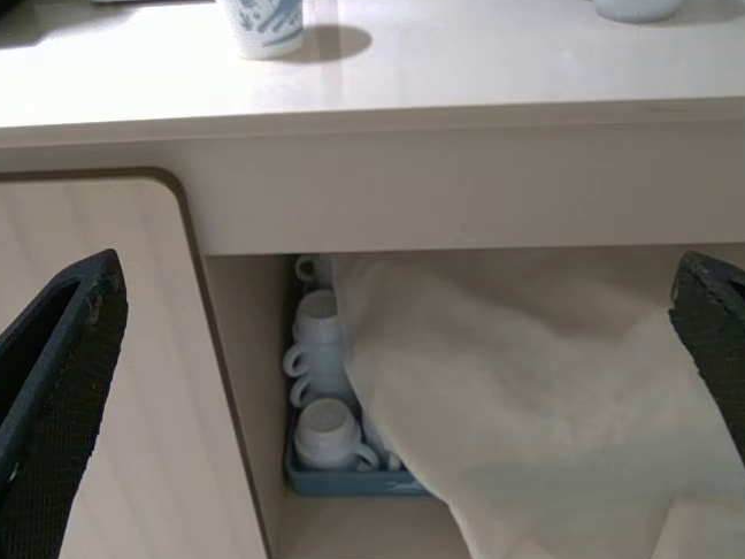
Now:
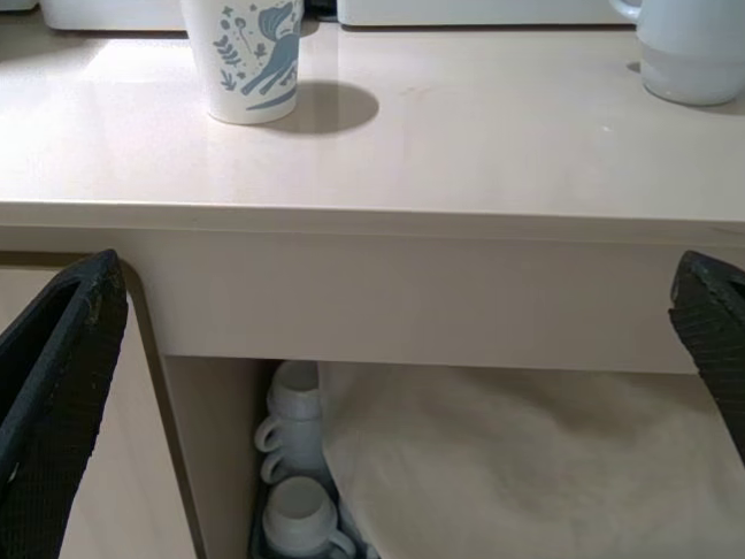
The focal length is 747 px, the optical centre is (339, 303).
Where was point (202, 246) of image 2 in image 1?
[233, 152]
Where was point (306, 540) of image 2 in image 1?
[334, 451]
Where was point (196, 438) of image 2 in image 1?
[233, 339]
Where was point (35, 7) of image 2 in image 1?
out of view
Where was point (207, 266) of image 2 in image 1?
[237, 169]
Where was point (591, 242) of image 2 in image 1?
[547, 125]
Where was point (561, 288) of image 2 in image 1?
[527, 169]
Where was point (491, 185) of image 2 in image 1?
[464, 87]
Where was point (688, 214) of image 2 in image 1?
[623, 97]
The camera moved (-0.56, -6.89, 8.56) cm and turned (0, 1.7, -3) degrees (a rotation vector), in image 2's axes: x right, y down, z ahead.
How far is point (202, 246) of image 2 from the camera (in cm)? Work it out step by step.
Match in image 1: (233, 152)
Lens distortion: small
Corrected for the turn = (233, 152) rotated by (0, -1.7, 3) degrees = (218, 145)
Shift in y = 145 − 246 = -101 px
Pixels from centre = 145 − 303 = -158 px
Depth = (focal length × move down − pixels from centre × move ahead) / shift = (747 × (-6.89) − (-158) × 8.56) / (-101) = (-5146.83 − (-1352.48)) / (-101) = -3794.35 / (-101) = 37.6 cm
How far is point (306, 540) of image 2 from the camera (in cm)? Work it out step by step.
Match in image 1: (334, 451)
Lens distortion: small
Corrected for the turn = (334, 451) rotated by (0, -1.7, 3) degrees = (304, 450)
Shift in y = 450 − 540 = -90 px
Pixels from centre = 450 − 303 = 147 px
Depth = (focal length × move down − pixels from centre × move ahead) / shift = (747 × (-6.89) − 147 × 8.56) / (-90) = (-5146.83 − 1258.32) / (-90) = -6405.15 / (-90) = 71.2 cm
